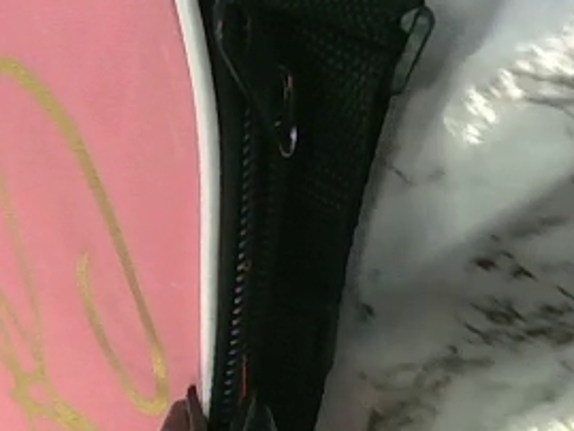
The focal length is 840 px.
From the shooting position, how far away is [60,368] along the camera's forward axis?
0.576ft

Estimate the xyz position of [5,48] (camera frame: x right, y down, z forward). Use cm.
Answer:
(-5.2, -3.0, 15.6)

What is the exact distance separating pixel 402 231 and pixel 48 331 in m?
0.078

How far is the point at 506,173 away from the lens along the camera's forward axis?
138mm

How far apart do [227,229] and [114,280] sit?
39mm

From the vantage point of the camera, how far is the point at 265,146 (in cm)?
13.0

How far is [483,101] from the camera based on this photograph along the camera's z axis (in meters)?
0.137

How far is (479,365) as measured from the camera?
151 mm

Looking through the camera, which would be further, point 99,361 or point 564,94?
point 99,361

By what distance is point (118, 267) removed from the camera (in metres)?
0.158

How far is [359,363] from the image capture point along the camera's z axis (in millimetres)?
164

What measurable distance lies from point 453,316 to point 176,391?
0.055 meters

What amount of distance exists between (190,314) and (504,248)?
5.6 centimetres

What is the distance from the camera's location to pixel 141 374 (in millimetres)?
164

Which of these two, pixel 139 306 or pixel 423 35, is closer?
pixel 423 35

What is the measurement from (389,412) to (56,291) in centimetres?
7.2

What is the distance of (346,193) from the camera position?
0.138 m

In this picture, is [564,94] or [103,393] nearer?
[564,94]

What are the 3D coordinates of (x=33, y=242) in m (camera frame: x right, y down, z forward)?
(-0.051, 0.006, 0.168)

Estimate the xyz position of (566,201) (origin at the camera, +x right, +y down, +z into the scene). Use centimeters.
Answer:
(4.4, -0.2, 13.5)
